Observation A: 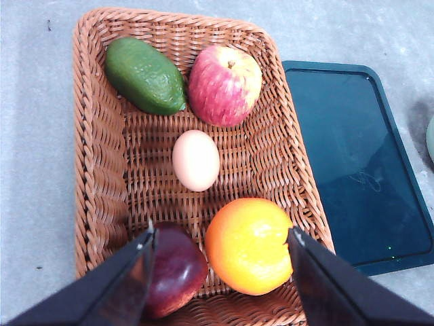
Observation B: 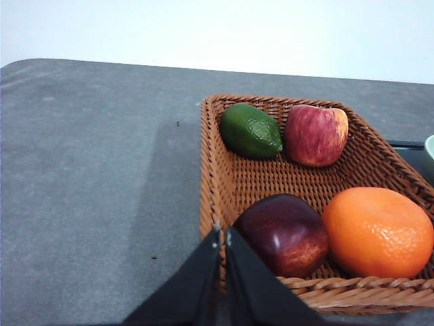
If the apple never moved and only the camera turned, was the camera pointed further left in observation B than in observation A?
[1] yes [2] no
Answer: [1]
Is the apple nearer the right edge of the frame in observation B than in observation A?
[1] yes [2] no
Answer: [1]
